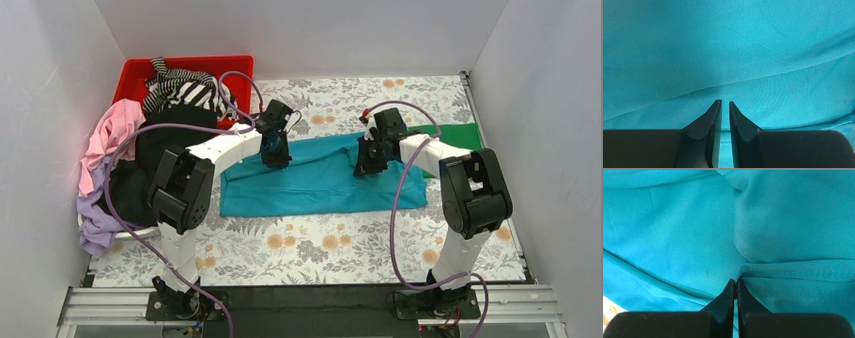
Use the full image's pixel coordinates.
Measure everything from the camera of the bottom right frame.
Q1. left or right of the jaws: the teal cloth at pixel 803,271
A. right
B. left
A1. A. right

